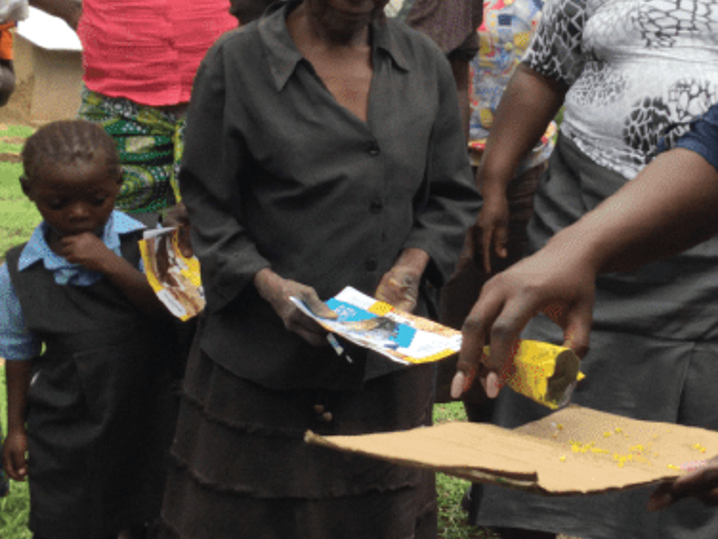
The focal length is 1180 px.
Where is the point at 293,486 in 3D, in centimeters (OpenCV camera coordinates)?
(-14, 48, 265)

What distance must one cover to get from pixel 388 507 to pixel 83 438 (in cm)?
82

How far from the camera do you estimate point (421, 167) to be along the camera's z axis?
8.94 ft

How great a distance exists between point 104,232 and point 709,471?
2040 mm

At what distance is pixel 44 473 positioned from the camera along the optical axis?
3059 mm

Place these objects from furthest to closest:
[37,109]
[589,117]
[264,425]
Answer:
1. [37,109]
2. [589,117]
3. [264,425]

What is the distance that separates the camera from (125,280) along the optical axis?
10.0ft

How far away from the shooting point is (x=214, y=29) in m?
3.35

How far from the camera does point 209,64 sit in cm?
267

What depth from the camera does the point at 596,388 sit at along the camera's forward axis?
316 centimetres

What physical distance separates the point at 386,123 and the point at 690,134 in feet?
2.94

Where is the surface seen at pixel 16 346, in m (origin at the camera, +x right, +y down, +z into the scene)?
(-0.86, 0.19, 3.11)

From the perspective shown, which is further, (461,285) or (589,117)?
(461,285)

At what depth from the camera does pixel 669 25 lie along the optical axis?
304 cm

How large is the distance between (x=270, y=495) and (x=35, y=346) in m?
0.86

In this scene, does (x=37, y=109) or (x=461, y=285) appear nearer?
(x=461, y=285)

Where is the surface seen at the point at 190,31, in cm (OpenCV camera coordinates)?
(-47, -66, 331)

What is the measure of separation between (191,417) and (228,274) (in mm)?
394

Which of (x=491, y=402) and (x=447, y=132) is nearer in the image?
(x=447, y=132)

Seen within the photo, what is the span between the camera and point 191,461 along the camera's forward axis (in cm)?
272

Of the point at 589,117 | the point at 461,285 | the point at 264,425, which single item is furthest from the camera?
the point at 461,285

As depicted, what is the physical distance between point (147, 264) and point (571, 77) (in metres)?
1.31

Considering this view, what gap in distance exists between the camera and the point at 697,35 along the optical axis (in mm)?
3023
